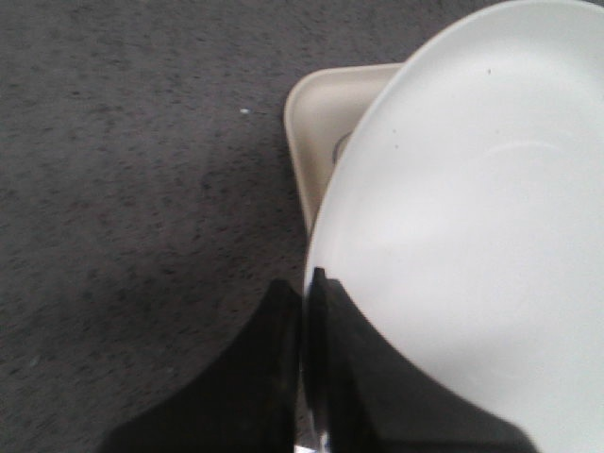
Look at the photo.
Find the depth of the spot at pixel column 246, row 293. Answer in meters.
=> 0.250m
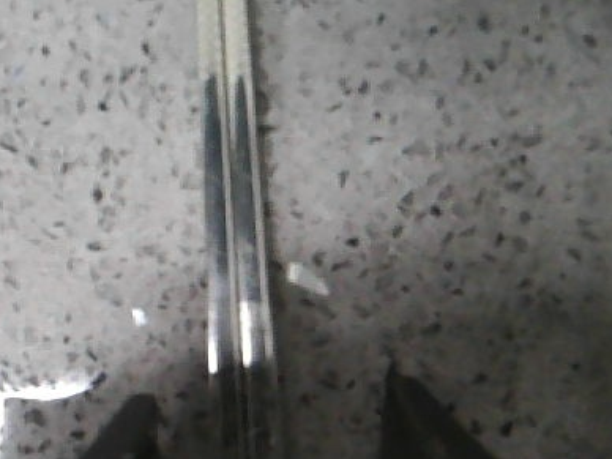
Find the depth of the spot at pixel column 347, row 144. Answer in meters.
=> 0.125m
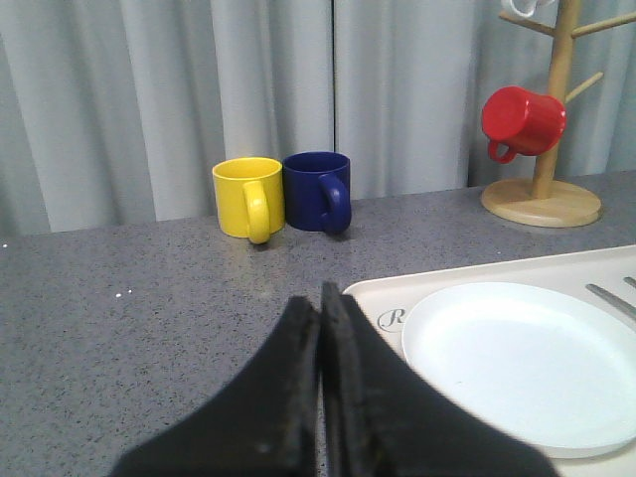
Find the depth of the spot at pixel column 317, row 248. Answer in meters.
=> 0.583m
